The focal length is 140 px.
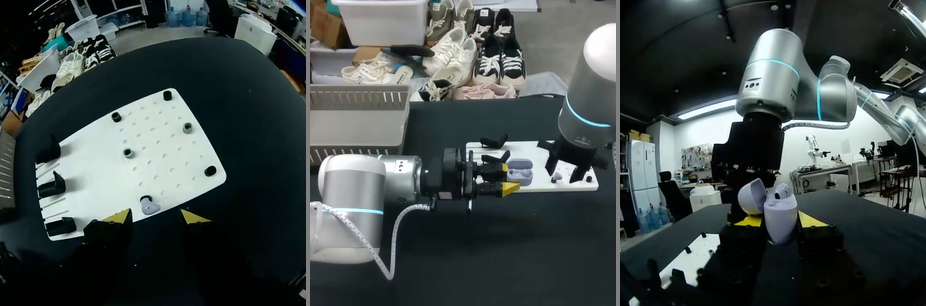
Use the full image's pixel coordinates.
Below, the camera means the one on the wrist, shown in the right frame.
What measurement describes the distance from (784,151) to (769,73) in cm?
296.8

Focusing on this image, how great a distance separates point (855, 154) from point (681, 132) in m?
4.814

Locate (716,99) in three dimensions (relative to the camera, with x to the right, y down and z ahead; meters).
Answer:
(-1.353, -1.267, 2.956)

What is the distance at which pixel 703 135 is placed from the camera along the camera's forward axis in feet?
10.911

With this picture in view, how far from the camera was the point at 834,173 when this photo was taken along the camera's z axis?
284.8 cm

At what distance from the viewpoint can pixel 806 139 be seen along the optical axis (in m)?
2.999

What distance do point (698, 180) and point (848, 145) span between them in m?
3.636

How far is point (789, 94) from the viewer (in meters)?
0.188

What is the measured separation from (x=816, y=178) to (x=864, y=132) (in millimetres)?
1813

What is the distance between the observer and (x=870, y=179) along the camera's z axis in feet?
9.552

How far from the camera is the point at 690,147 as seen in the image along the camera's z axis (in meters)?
3.288

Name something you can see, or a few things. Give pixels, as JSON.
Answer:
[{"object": "open case", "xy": [775, 206]}]

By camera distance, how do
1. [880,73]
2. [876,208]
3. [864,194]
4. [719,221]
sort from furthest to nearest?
[880,73] → [864,194] → [719,221] → [876,208]

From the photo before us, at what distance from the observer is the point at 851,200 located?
1.341 ft

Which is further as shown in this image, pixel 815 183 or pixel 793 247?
pixel 815 183

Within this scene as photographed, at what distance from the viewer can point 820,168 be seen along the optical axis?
223.9 centimetres

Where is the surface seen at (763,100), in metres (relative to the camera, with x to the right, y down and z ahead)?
(-0.013, -0.069, 0.174)

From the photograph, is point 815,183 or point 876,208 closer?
point 876,208
